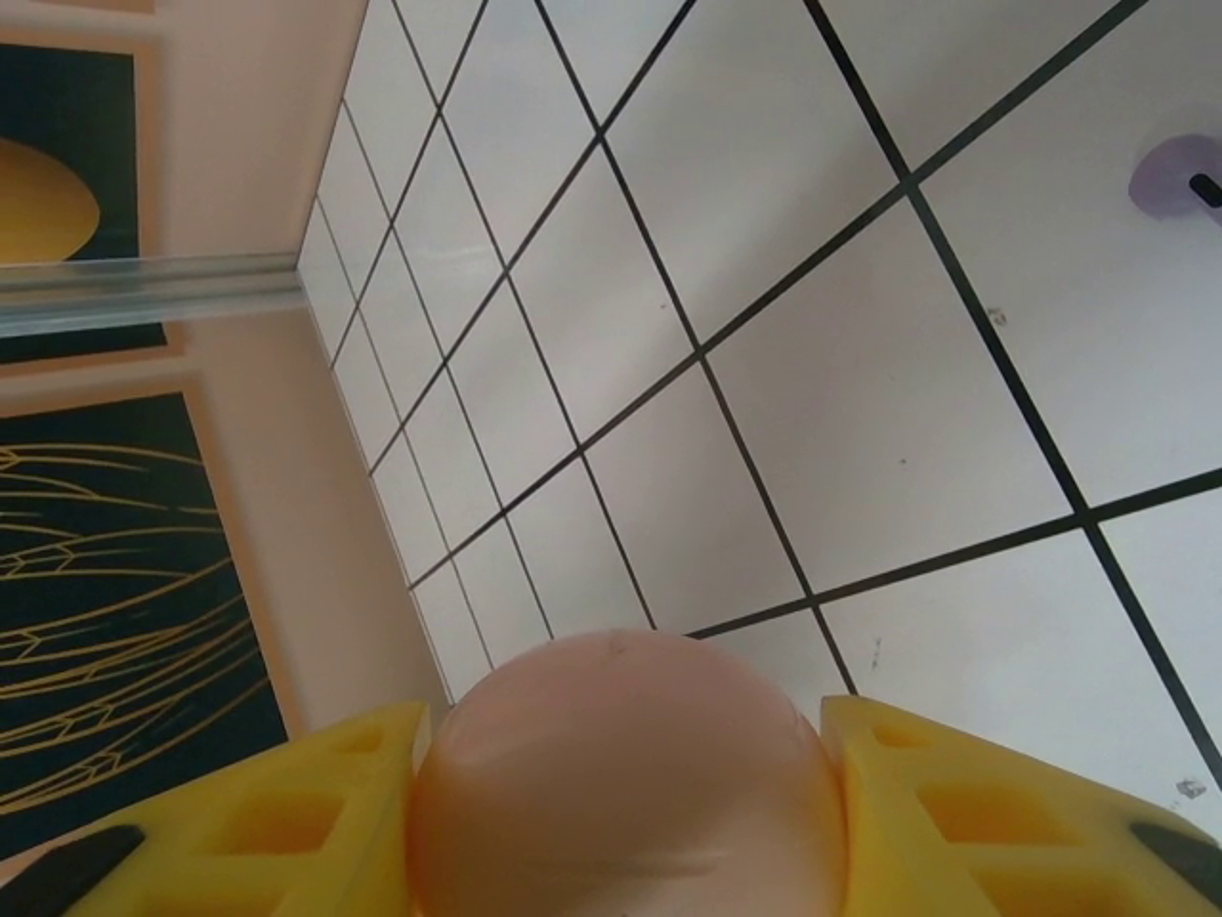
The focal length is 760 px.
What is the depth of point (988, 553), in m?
0.213
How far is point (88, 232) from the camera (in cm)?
57.9
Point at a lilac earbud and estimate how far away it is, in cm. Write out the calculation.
Position in the image: (1177, 180)
Endpoints: (1175, 138), (1175, 214)
Size in the image = 214 − 138 = 76 px
Actual size ≈ 1.5 cm
Distance from the camera = focal length × actual size ÷ size in the image = 760 × 1.5 ÷ 76 = 15.0 cm
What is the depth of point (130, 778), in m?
0.537
